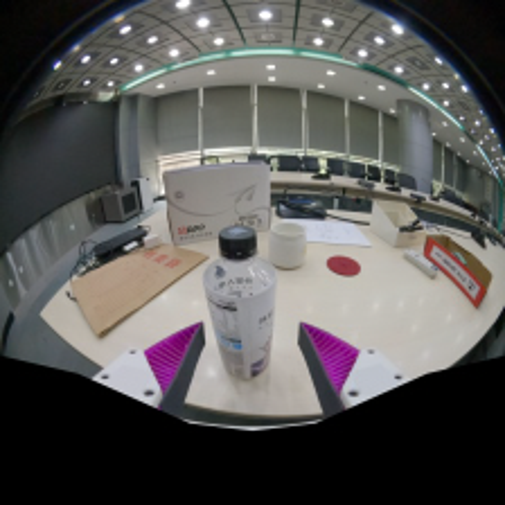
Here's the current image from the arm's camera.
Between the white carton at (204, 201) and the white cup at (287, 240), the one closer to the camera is the white cup.
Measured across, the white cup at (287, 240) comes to 8 cm.
